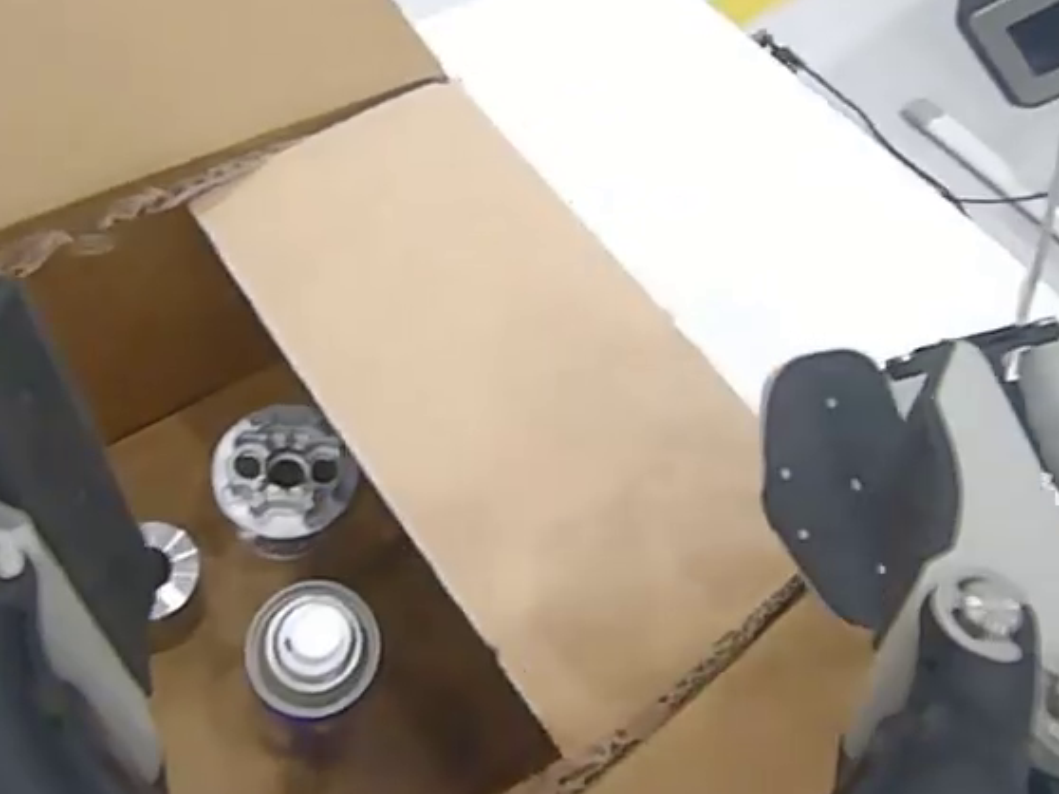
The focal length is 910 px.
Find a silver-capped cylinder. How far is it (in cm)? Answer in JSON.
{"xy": [306, 644], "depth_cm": 28.4}
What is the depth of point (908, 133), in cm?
170.1
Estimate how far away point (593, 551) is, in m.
0.280
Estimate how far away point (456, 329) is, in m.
0.312
